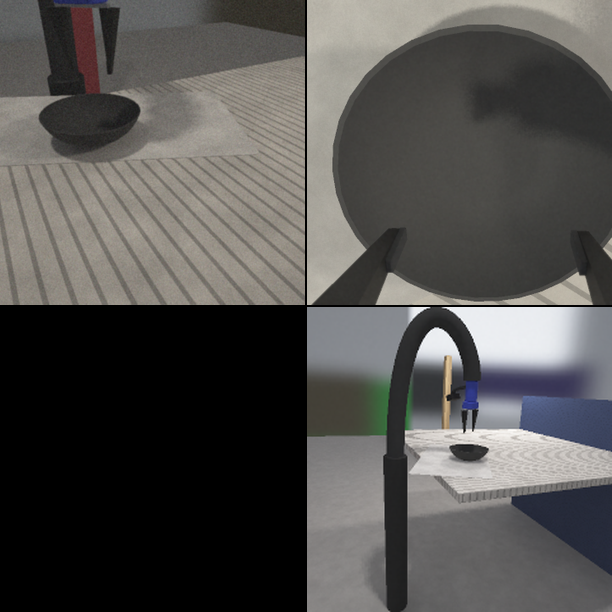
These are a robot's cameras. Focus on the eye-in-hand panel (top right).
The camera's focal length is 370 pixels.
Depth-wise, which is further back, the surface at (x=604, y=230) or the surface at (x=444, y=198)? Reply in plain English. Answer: Of the surface at (x=604, y=230) and the surface at (x=444, y=198), the one sitting further away is the surface at (x=444, y=198).
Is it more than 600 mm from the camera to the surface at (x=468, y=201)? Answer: No.
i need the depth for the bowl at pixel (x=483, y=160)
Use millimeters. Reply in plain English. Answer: The estimated depth of the bowl at pixel (x=483, y=160) from the camera is 244 mm.
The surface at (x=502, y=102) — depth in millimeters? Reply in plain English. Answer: From the look of it, the surface at (x=502, y=102) is 229 mm from the camera.
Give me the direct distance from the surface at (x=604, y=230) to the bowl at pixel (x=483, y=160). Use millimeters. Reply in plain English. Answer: The direct distance between the surface at (x=604, y=230) and the bowl at pixel (x=483, y=160) works out to 87 mm.
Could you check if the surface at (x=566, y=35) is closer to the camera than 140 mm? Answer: No.
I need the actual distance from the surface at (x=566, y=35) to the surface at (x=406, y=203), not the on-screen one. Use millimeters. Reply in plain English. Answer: The surface at (x=406, y=203) lies at a distance from the surface at (x=566, y=35) of about 145 mm.
